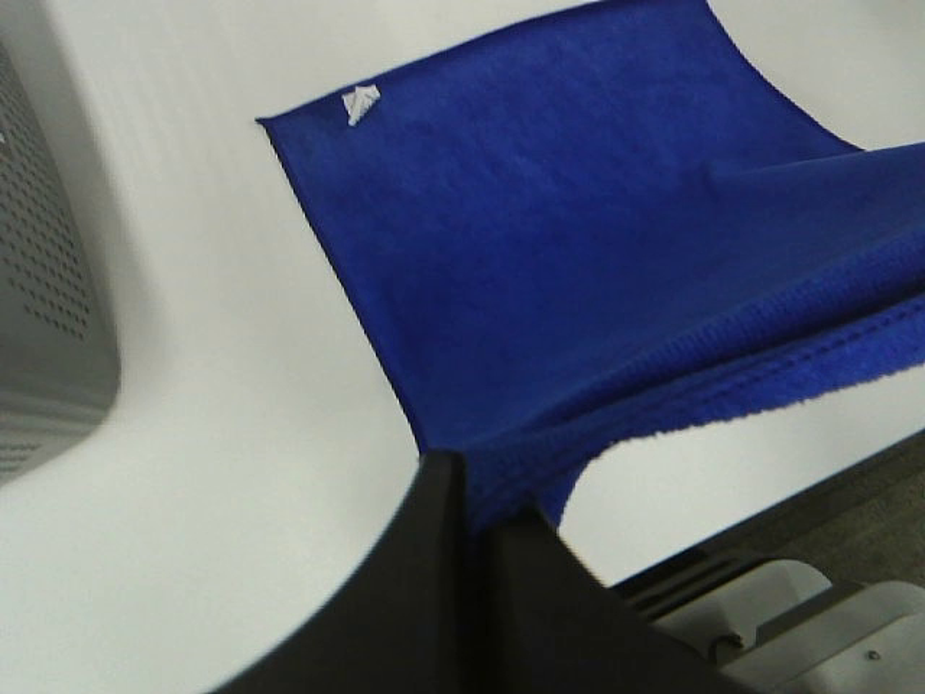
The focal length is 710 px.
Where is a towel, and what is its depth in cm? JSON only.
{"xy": [578, 246], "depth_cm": 48.4}
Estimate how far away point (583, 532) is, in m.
0.441
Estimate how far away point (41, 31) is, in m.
0.481
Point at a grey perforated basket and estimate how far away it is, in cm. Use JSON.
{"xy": [44, 318], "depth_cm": 32.6}
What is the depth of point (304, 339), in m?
0.450
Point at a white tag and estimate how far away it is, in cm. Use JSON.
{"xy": [359, 104], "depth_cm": 49.1}
